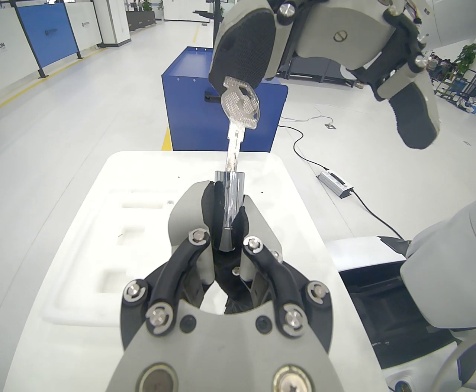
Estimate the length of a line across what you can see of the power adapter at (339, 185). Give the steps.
Physical size: about 29.1 cm
Edges: (321, 171), (349, 194)
Size in the image = sqrt((349 - 321)^2 + (194 - 171)^2) = 36 px
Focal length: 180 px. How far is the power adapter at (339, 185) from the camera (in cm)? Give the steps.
Depth = focal length * physical size / size in the image = 180 * 29.1 / 36 = 145.5 cm
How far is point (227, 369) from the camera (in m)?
0.047
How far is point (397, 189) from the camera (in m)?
1.594
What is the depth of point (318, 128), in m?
2.304
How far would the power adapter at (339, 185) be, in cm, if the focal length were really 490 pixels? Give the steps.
Depth = focal length * physical size / size in the image = 490 * 29.1 / 36 = 396.1 cm
